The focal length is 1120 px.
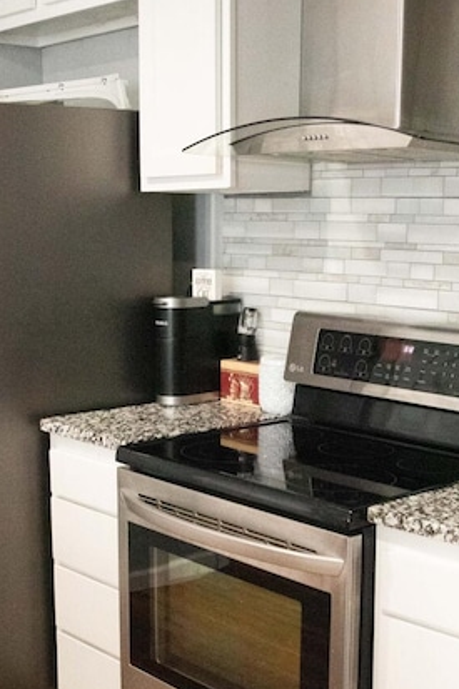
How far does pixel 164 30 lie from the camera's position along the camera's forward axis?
2.96 meters

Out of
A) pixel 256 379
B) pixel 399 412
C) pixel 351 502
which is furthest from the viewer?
pixel 256 379

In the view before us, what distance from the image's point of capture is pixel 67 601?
2997 millimetres

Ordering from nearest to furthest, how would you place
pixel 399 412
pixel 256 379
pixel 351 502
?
pixel 351 502 → pixel 399 412 → pixel 256 379

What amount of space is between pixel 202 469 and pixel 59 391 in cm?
77

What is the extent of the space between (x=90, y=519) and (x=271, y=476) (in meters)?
0.72

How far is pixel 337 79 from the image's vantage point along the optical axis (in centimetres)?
252

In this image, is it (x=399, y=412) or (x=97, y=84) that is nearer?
(x=399, y=412)

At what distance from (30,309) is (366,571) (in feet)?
4.18

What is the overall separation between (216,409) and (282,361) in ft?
0.82

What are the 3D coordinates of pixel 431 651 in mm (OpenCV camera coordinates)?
(373, 568, 2021)

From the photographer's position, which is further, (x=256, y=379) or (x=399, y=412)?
(x=256, y=379)

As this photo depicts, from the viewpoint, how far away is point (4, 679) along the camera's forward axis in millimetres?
3026

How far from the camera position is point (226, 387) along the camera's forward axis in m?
3.25

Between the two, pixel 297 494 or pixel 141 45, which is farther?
pixel 141 45

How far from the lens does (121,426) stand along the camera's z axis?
2.88m

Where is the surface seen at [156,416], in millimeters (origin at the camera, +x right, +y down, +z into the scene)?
(-198, 197, 3043)

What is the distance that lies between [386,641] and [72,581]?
1126 millimetres

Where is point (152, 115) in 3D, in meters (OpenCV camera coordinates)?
(-0.20, -0.60, 3.03)

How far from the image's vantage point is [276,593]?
2243 millimetres

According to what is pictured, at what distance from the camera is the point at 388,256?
2895 millimetres

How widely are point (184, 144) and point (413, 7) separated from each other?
768 millimetres

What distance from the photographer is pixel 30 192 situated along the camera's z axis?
2945 mm
